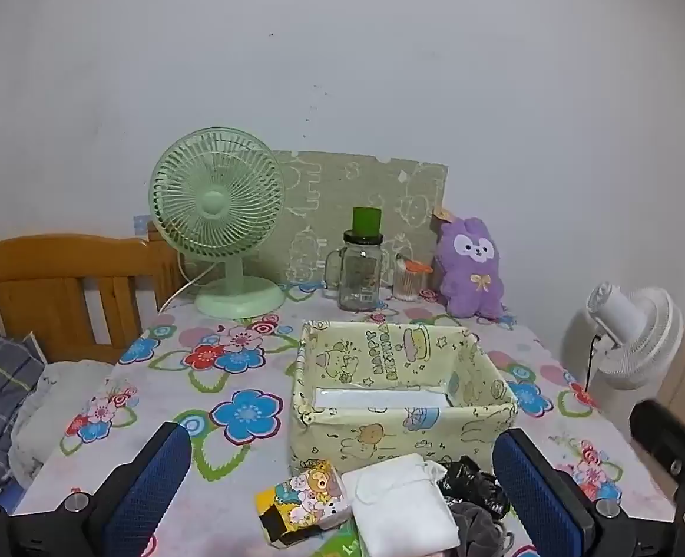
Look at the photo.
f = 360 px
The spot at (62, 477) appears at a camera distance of 24.5 cm.
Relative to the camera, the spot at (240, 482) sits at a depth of 29.3 cm.
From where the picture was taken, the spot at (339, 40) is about 63.2 cm away.
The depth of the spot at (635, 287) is 85.7 cm.
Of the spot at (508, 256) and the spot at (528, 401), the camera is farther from the spot at (508, 256).
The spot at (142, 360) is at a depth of 46.7 cm.
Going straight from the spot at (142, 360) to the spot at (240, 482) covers 27.6 cm.
